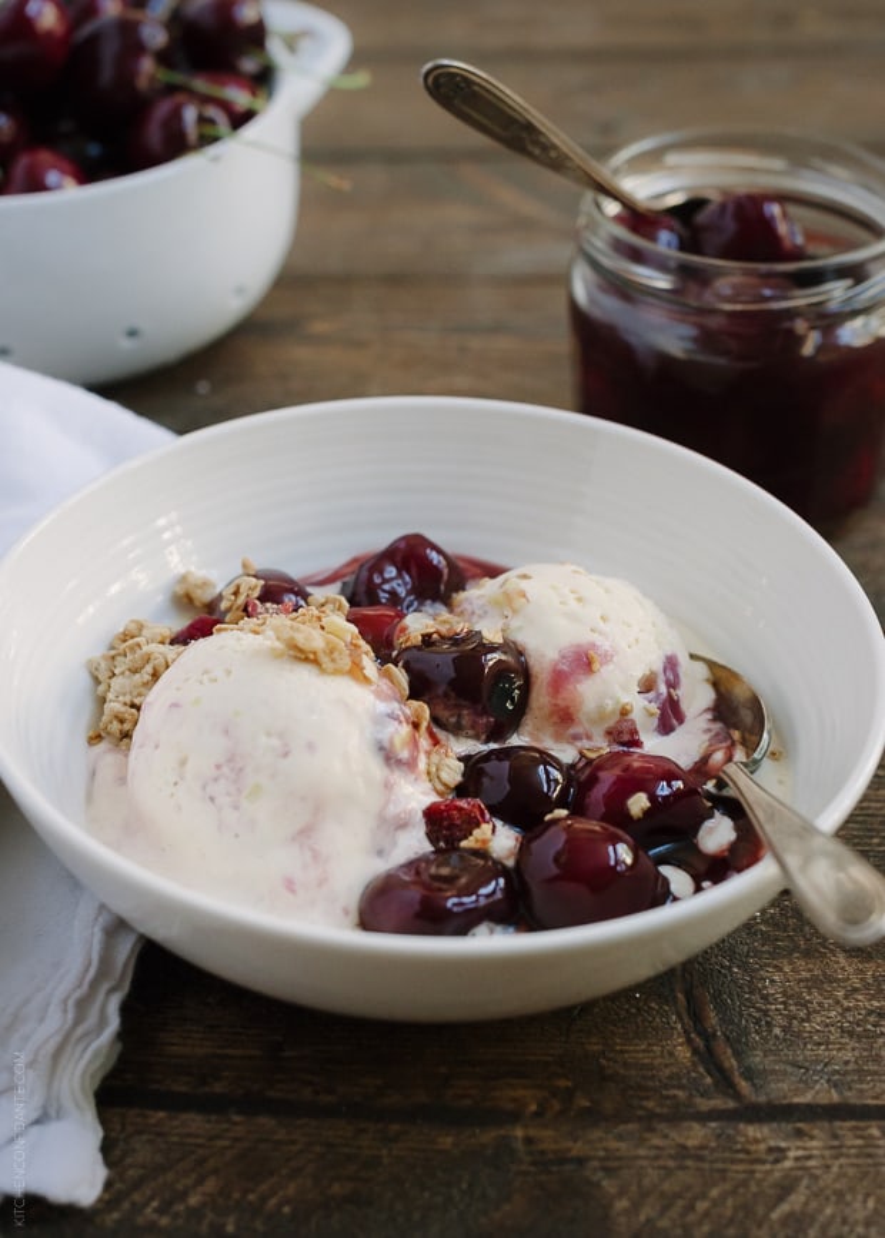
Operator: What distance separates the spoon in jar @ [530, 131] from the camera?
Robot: approximately 47.6 centimetres
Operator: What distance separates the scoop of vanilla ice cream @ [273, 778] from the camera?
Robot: approximately 37.2 centimetres
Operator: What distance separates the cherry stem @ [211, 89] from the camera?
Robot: approximately 54.0 centimetres
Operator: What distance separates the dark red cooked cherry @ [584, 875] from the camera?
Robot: approximately 35.3 centimetres
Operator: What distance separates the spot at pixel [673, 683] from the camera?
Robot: approximately 41.8 centimetres
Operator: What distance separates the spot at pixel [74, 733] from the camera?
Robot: approximately 40.8 centimetres
